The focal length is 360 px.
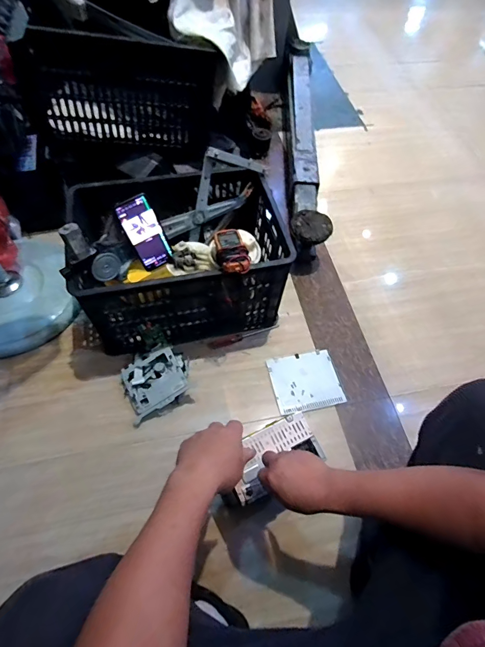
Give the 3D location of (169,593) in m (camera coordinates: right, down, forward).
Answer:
(-0.065, 0.239, 0.322)

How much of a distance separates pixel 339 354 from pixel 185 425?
0.46 meters

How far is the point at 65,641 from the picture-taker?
0.33 m

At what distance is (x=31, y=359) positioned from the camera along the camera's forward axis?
3.130ft

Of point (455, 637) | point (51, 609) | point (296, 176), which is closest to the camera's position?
point (51, 609)

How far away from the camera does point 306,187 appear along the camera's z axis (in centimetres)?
125.4

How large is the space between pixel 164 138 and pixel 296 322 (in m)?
0.67

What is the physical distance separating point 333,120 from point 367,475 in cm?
178.4

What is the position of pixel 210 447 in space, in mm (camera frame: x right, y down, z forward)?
(-39, 150, 440)

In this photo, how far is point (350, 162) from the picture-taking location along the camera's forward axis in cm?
150.6

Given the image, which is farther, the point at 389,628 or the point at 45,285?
the point at 45,285

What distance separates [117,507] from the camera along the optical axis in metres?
0.81

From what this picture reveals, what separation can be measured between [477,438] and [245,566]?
53.2cm

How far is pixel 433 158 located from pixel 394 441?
1.33m

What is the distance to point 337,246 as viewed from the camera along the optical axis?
1269 millimetres

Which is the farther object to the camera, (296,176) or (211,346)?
(296,176)

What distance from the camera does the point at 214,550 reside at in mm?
754

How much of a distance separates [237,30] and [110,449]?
3.794 feet

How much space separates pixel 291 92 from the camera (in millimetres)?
1532

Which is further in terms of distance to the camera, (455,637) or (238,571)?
(238,571)

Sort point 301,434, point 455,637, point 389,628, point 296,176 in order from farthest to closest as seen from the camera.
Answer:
point 296,176 > point 301,434 > point 389,628 > point 455,637

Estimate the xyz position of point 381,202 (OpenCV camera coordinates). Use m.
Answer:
(0.554, -0.482, 1.449)

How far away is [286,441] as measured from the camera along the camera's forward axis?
0.69 metres
